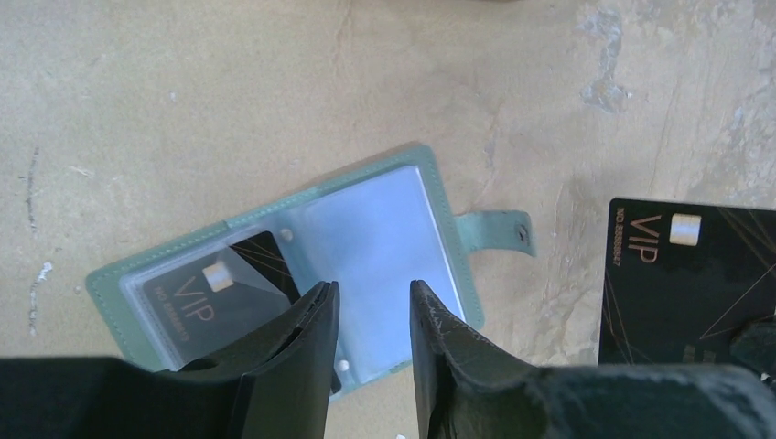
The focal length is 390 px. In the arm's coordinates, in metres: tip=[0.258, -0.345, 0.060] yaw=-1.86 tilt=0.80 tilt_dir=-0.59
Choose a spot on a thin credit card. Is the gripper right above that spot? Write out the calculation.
Thin credit card: pixel (691, 251)
Where the gripper would land: (353, 270)
Offset right in the picture ≈ 0.110 m
Offset up in the picture ≈ 0.015 m
Picture right, in the arm's axes = (cos(yaw), sin(yaw)) = (cos(-1.86), sin(-1.86)) = (-0.285, -0.958)
Picture up, in the arm's axes = (-sin(yaw), cos(yaw)) = (0.958, -0.285)
Move = offset right × picture right + offset up × picture up = 0.110 × (-0.285, -0.958) + 0.015 × (0.958, -0.285) = (-0.017, -0.110) m
New position = tip + move = (0.258, -0.345) + (-0.017, -0.110) = (0.241, -0.455) m
Length of the move = √((-0.017)² + (-0.110)²) = 0.111 m
Lined up (within 0.02 m)? 0.111 ≥ 0.02, so no
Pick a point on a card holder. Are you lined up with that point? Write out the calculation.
Card holder: pixel (367, 232)
Where the gripper would land: (353, 270)
Offset right in the picture ≈ 0.006 m
Offset up in the picture ≈ 0.018 m
Picture right, in the arm's axes = (cos(yaw), sin(yaw)) = (cos(-1.86), sin(-1.86)) = (-0.285, -0.958)
Picture up, in the arm's axes = (-sin(yaw), cos(yaw)) = (0.958, -0.285)
Move = offset right × picture right + offset up × picture up = 0.006 × (-0.285, -0.958) + 0.018 × (0.958, -0.285) = (0.016, -0.011) m
New position = tip + move = (0.258, -0.345) + (0.016, -0.011) = (0.274, -0.356) m
Length of the move = √(0.016² + (-0.011)²) = 0.019 m
Lined up (within 0.02 m)? 0.019 < 0.02, so yes
